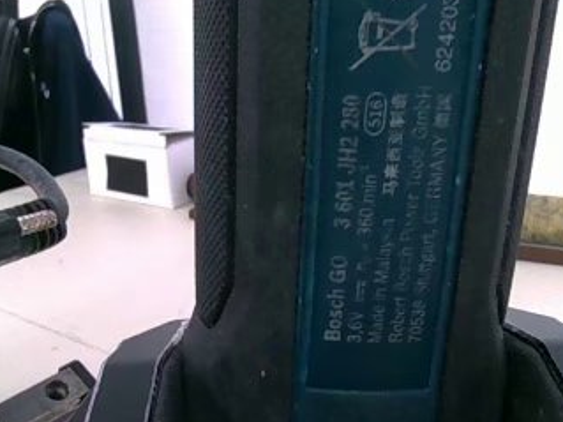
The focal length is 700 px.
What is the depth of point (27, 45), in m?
0.873
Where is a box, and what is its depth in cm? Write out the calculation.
Pixel: (140, 163)
Edge pixels: (132, 200), (142, 124)
Size in the image = sqrt((142 - 132)**2 + (200 - 124)**2) = 77 px
Actual size ~ 8.1 cm
Distance = focal length * actual size / size in the image = 700 * 8.1 / 77 = 73.6 cm
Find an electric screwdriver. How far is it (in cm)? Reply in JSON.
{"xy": [373, 27], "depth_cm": 6.1}
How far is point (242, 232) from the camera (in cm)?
6.8
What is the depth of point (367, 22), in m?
0.061
